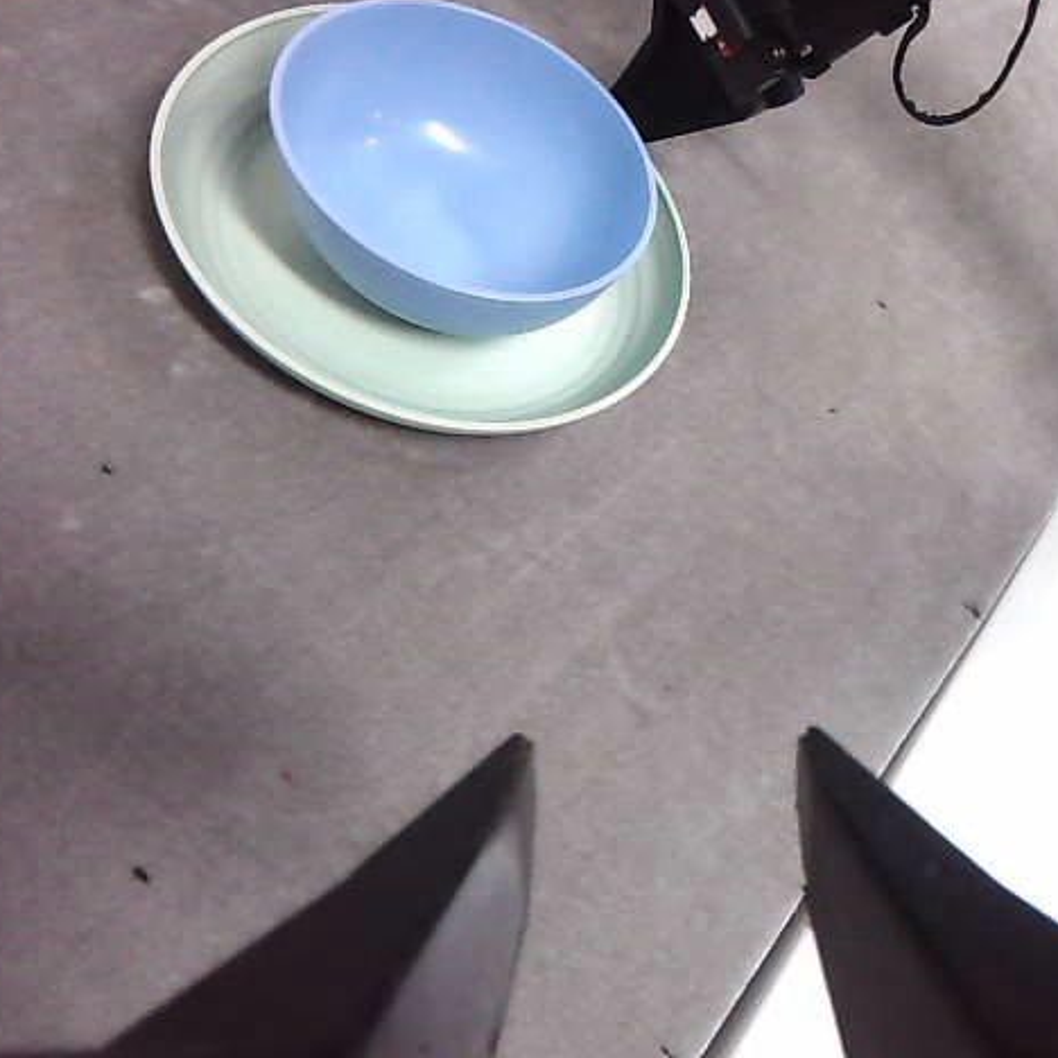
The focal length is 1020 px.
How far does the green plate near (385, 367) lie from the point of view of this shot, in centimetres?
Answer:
About 36.7 cm.
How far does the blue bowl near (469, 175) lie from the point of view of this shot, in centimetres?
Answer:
About 42.1 cm.
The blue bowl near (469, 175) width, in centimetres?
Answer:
About 13.4 cm.
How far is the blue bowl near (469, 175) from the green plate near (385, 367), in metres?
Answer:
About 0.104 m.
